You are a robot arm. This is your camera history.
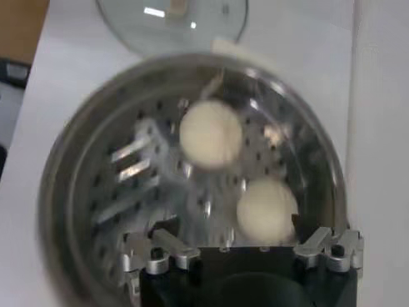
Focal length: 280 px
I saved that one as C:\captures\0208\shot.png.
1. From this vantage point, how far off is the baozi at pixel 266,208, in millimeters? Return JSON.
{"value_mm": 299}
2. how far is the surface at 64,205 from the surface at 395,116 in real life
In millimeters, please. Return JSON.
{"value_mm": 628}
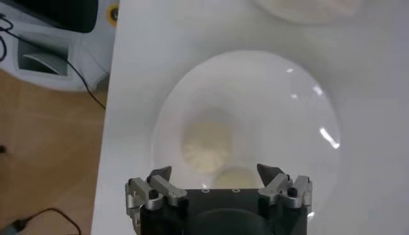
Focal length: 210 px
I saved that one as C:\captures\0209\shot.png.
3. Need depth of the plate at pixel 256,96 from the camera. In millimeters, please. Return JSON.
{"value_mm": 348}
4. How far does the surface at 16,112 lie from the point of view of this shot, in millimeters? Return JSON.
{"value_mm": 991}
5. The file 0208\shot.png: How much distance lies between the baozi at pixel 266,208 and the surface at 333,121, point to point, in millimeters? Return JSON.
{"value_mm": 345}
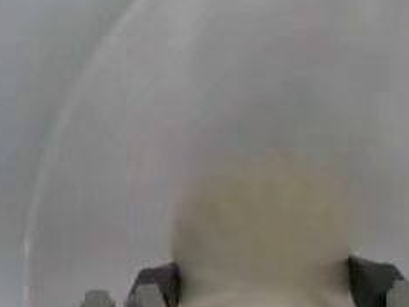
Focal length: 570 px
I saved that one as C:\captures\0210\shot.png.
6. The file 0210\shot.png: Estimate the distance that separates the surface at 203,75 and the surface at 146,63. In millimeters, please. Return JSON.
{"value_mm": 24}
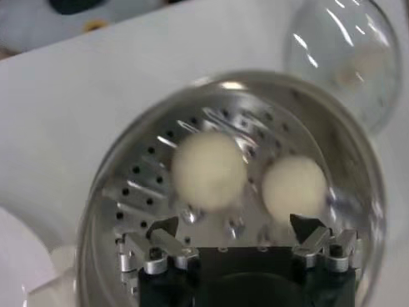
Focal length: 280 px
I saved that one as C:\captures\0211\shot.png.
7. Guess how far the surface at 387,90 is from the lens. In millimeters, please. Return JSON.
{"value_mm": 553}
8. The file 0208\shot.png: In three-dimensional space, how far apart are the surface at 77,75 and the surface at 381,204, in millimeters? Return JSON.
{"value_mm": 606}
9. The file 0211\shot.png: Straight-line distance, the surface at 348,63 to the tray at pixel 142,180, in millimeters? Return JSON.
{"value_mm": 469}
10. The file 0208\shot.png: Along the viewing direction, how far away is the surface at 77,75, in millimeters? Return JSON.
{"value_mm": 474}
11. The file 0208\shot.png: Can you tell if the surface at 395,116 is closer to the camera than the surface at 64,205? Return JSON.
{"value": false}
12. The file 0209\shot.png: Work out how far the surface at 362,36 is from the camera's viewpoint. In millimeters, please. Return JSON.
{"value_mm": 381}
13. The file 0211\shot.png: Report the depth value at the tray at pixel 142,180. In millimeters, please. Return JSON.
{"value_mm": 268}
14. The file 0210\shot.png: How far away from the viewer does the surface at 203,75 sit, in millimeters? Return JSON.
{"value_mm": 235}
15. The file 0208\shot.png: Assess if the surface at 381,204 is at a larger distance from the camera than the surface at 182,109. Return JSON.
{"value": true}
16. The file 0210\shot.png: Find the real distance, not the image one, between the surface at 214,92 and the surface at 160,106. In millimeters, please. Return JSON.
{"value_mm": 23}
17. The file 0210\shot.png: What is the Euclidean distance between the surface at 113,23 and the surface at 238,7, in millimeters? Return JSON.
{"value_mm": 54}
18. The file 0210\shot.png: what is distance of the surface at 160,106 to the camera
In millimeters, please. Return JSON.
{"value_mm": 232}
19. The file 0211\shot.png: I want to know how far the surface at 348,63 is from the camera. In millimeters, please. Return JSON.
{"value_mm": 519}
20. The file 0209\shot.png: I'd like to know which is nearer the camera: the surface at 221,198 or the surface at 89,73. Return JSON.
{"value": "surface at 221,198"}
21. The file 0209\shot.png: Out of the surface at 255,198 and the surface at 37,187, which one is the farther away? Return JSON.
{"value": "surface at 37,187"}
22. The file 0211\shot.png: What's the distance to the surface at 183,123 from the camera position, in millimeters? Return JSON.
{"value_mm": 276}
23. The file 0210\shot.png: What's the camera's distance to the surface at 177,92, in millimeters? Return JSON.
{"value_mm": 233}
